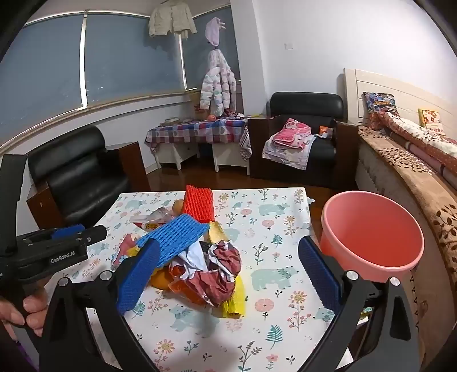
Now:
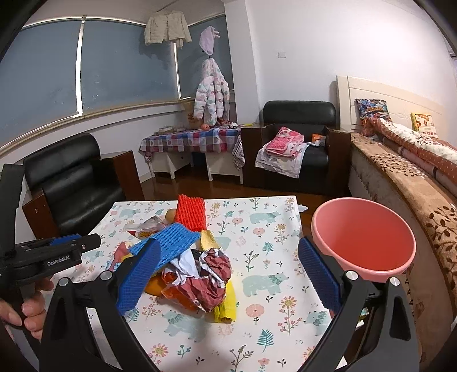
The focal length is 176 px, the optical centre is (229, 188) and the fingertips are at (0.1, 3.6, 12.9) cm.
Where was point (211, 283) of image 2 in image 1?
[220, 277]
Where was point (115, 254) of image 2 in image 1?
[120, 247]
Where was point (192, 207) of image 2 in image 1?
[200, 198]
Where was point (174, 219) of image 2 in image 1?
[181, 210]
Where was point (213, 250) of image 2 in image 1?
[223, 242]
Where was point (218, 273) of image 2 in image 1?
[228, 266]
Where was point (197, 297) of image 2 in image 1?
[206, 291]
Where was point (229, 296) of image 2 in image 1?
[238, 290]
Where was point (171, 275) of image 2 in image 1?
[179, 268]
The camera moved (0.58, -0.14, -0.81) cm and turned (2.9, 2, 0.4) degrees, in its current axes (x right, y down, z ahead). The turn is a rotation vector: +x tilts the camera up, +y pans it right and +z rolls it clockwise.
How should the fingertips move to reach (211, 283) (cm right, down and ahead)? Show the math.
Same point in image 1: (220, 277)
Lens distortion: too large to triangulate
Estimated depth ~ 18.0 cm
Right of the camera ~ -2.0 cm
Down from the camera ~ 10.8 cm
Offset = (right, down, depth) - fingertips = (-2.0, 10.8, 18.0) - (0.1, 3.6, 12.9) = (-2.1, 7.2, 5.1) cm
If I closed now, would that point be between the fingertips? no
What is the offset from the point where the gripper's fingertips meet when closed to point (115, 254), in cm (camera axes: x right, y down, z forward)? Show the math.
Same point in image 1: (120, 247)
Lens distortion: too large to triangulate
Estimated depth ~ 25.3 cm
Right of the camera ~ -20.6 cm
Down from the camera ~ 11.8 cm
Offset = (right, down, depth) - fingertips = (-20.6, 11.8, 25.3) - (0.1, 3.6, 12.9) = (-20.7, 8.2, 12.4) cm
If I closed now, would that point be between the fingertips? no
